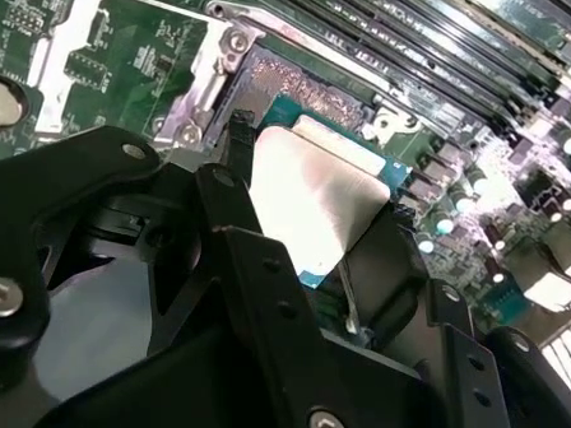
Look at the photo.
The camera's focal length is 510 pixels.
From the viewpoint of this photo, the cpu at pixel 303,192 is 15cm away.
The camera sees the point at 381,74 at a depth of 21cm.
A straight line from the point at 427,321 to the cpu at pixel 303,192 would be 6cm long.
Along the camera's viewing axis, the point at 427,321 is 11cm out.
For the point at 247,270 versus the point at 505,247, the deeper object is the point at 505,247.
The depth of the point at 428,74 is 21cm.
